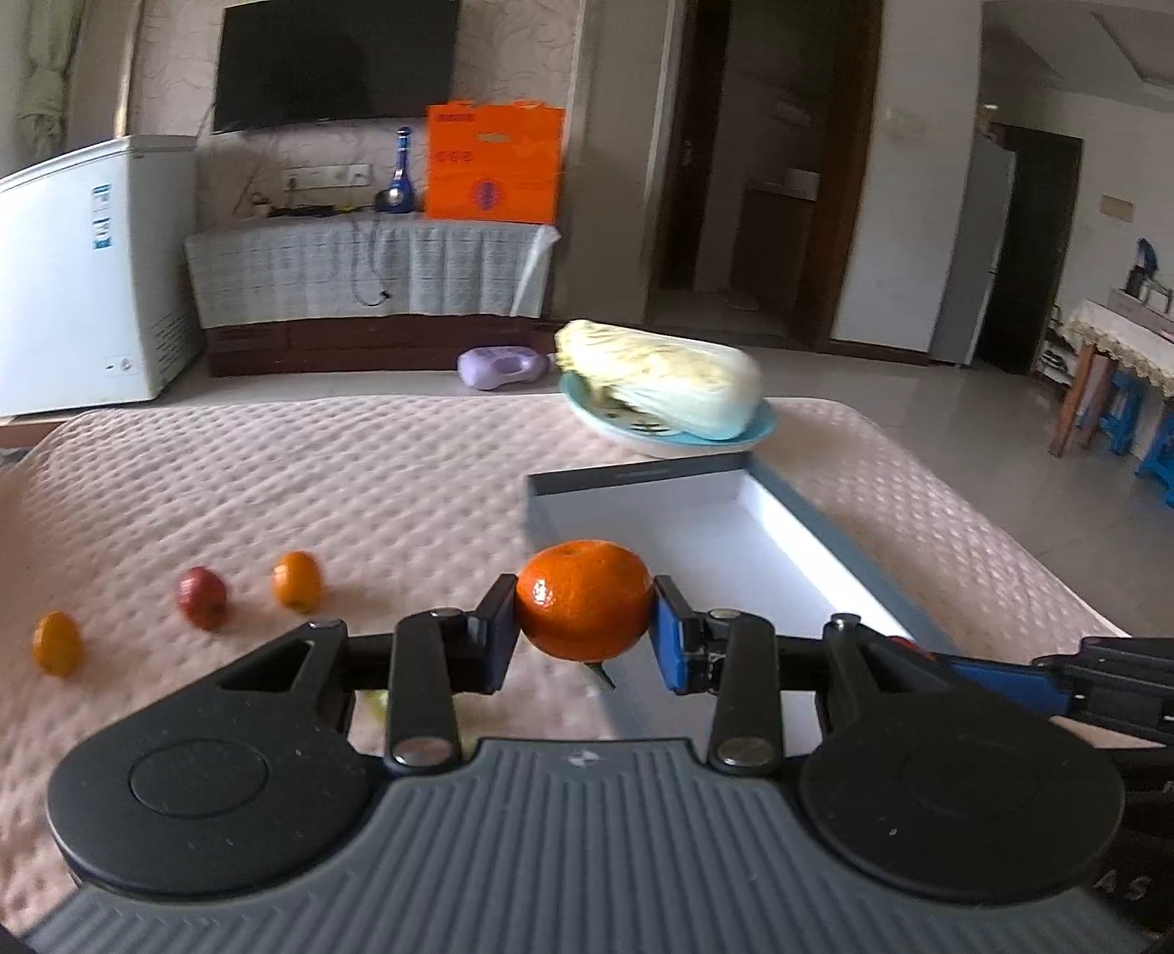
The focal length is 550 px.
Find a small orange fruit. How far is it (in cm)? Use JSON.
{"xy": [585, 594], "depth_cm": 12.7}
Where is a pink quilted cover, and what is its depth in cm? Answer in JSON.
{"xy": [401, 492], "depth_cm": 38.3}
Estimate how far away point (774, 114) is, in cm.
293.7
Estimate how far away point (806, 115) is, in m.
2.945
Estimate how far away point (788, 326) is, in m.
2.871
